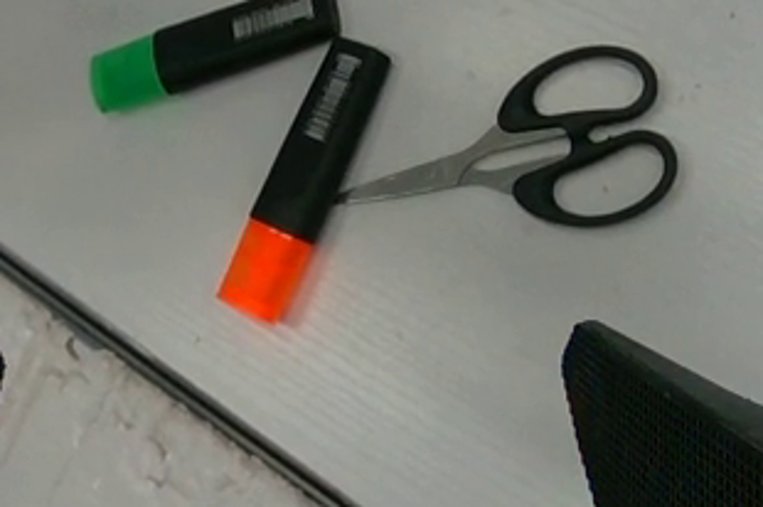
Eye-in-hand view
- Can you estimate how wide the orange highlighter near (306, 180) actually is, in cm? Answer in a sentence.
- To fit around the orange highlighter near (306, 180), the fingers should spread 2.5 cm.
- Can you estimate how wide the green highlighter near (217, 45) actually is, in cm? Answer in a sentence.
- To fit around the green highlighter near (217, 45), the fingers should spread 2.5 cm.
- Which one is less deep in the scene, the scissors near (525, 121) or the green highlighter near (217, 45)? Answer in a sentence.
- Of the scissors near (525, 121) and the green highlighter near (217, 45), nearest the camera position is the scissors.
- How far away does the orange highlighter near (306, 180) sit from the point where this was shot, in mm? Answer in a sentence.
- Seen from the camera, the orange highlighter near (306, 180) lies at a depth of 342 mm.
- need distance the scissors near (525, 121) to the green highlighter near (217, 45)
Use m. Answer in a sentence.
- The segment joining the scissors near (525, 121) and the green highlighter near (217, 45) has a length of 0.120 m.
